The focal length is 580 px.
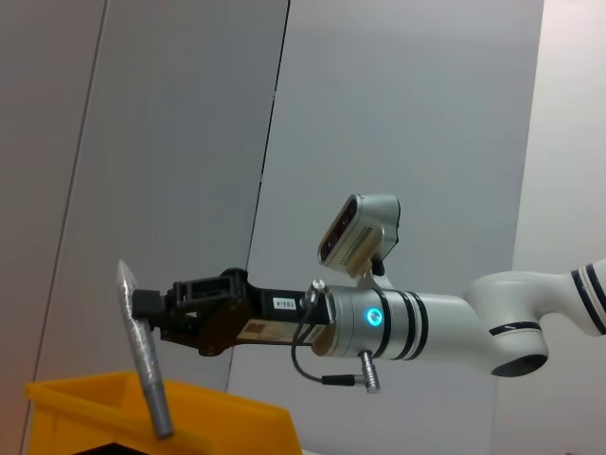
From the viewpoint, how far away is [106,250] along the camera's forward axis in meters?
0.632

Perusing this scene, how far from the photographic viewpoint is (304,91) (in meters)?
0.963

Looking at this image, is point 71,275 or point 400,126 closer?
point 71,275

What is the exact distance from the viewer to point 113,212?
25.02 inches

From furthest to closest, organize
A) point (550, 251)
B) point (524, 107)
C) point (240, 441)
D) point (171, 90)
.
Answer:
point (550, 251) > point (524, 107) > point (171, 90) > point (240, 441)

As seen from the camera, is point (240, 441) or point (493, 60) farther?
point (493, 60)

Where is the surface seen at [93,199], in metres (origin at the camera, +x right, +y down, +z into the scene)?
(-0.212, -0.031, 0.605)

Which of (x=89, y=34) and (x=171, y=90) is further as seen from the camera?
(x=171, y=90)

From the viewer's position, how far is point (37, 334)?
21.89 inches

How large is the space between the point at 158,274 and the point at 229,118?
0.860 ft

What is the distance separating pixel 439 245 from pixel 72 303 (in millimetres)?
522

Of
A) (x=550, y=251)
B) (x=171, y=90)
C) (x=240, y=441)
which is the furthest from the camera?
(x=550, y=251)

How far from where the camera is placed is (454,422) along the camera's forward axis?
82.7cm

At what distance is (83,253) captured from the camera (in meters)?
0.601

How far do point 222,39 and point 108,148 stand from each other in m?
0.279

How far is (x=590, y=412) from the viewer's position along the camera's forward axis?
7.781 feet

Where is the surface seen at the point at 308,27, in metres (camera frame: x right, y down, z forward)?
(0.019, -0.340, 0.977)

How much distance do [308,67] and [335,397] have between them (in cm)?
53.5

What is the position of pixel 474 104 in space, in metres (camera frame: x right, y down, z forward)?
(0.269, -0.189, 0.878)

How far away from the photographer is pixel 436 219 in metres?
0.871

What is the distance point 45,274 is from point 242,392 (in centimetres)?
45.4

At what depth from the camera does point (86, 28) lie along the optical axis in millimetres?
574

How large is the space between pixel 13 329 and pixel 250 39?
0.551m
